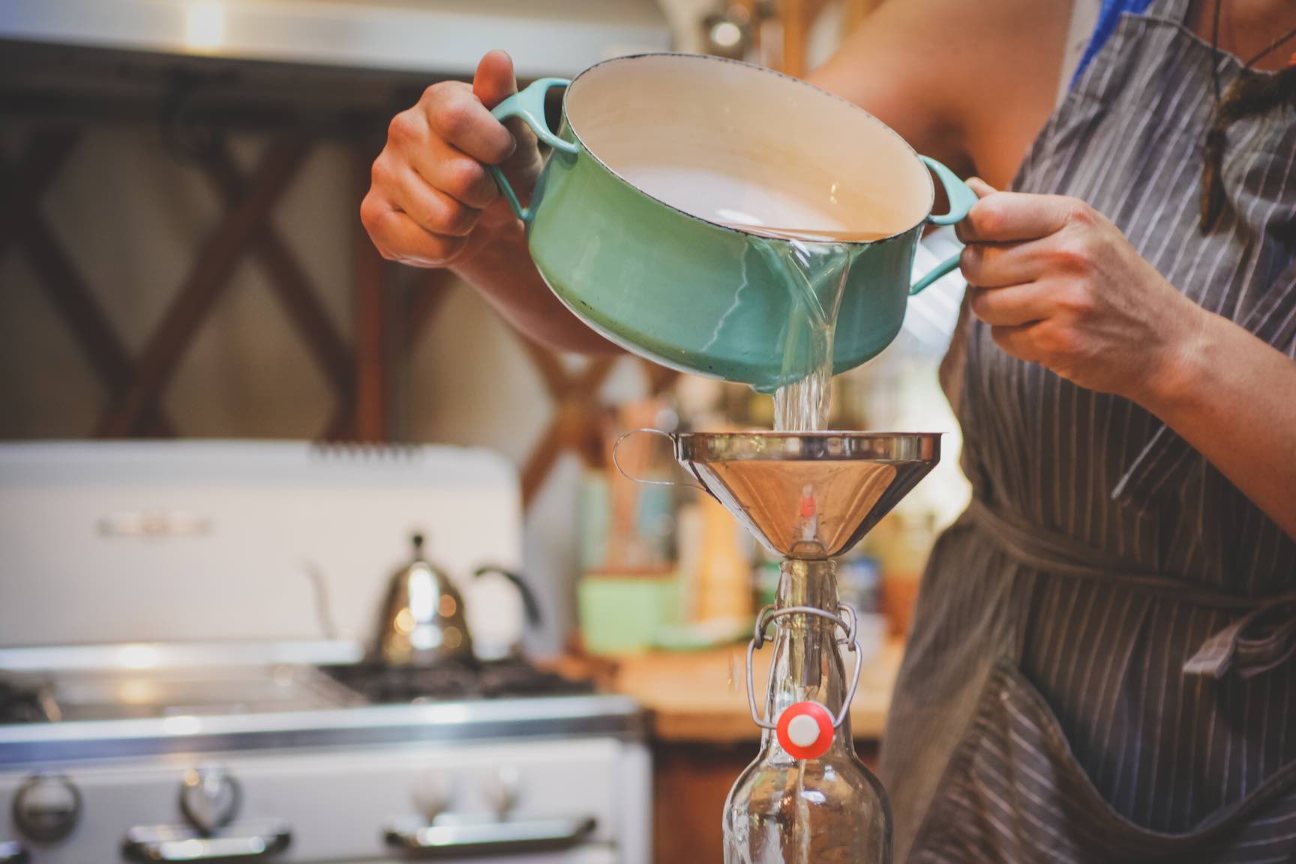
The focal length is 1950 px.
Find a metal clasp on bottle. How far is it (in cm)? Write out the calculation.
Position in the image: (847, 640)
Opposite edges: (795, 755), (814, 607)
Size in the image = sqrt((814 - 795)^2 + (755 - 607)^2) = 149 px
True size ≈ 8.7 cm
Distance from the camera = focal length * true size / size in the image = 1950 * 8.7 / 149 = 113.9 cm
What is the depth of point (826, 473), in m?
1.084
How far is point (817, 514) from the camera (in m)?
1.103
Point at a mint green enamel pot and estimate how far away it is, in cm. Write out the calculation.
Position in the image: (714, 179)
Opposite edges: (493, 171), (955, 256)
Size in the image = sqrt((955 - 493)^2 + (256 - 171)^2) = 470 px
True size ≈ 28.8 cm
Distance from the camera = focal length * true size / size in the image = 1950 * 28.8 / 470 = 119.5 cm
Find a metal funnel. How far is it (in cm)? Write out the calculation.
Position in the image: (808, 484)
Opposite edges: (681, 463), (922, 478)
Size in the image = sqrt((922 - 681)^2 + (478 - 463)^2) = 241 px
True size ≈ 13.6 cm
Distance from the camera = focal length * true size / size in the image = 1950 * 13.6 / 241 = 110.0 cm
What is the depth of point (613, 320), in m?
1.179
